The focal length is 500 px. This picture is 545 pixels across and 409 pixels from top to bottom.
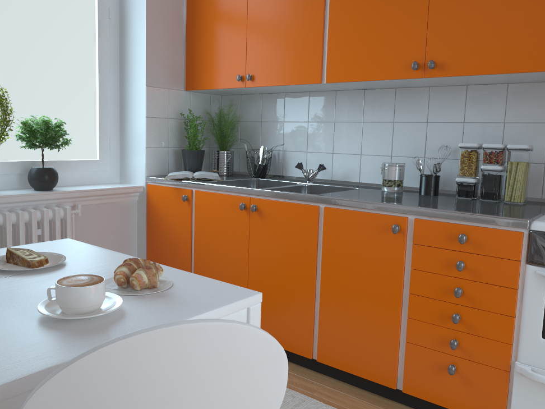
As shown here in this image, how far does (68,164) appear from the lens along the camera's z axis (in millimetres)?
2897

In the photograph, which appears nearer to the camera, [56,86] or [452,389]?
[452,389]

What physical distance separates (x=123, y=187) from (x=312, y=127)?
1206 mm

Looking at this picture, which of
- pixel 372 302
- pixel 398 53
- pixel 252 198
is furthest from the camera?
pixel 252 198

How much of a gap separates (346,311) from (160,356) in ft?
5.52

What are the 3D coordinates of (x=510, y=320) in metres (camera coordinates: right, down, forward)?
(0.87, 0.42, 1.85)

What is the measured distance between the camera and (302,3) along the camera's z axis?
8.63ft

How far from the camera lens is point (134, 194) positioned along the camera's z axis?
3087 millimetres

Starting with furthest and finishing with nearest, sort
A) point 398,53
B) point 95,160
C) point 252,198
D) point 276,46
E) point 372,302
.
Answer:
point 95,160, point 276,46, point 252,198, point 398,53, point 372,302

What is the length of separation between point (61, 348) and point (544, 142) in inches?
89.2

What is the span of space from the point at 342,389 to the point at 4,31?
8.08 feet

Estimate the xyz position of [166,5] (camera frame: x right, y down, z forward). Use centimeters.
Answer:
(-66, -123, 305)

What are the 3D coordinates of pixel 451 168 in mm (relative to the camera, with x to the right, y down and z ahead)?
(921, -185, 2595)

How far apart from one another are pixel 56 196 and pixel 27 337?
1.96 meters

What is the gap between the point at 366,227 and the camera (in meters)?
2.17

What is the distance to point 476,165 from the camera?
2330 millimetres

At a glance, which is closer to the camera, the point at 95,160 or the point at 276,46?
the point at 276,46

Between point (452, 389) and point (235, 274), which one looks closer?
point (452, 389)

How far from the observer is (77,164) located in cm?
294

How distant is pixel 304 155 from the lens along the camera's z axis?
314cm

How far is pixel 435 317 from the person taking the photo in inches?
79.6

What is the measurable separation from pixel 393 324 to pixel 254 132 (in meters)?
1.70

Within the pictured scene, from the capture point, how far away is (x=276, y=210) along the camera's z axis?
2.46m
